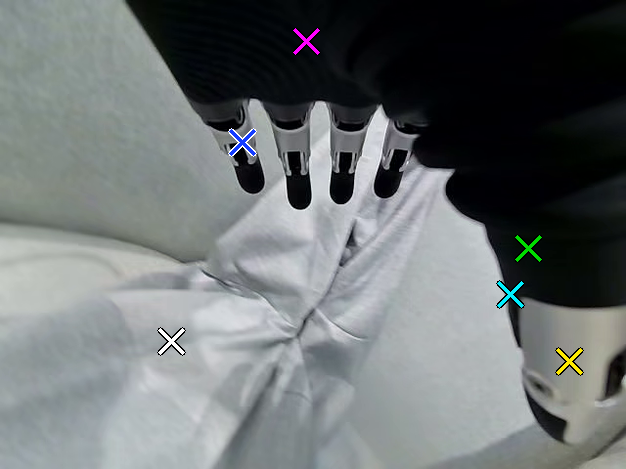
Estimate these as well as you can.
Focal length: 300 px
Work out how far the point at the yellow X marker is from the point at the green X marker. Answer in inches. 1.2
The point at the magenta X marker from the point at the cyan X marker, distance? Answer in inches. 2.8
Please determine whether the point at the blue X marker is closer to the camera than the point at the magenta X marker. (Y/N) N
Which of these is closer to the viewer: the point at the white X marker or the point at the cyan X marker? point at the cyan X marker
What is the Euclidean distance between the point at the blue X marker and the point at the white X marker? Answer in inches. 6.3
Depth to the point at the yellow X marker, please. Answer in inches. 2.7
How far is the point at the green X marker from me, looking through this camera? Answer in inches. 2.4
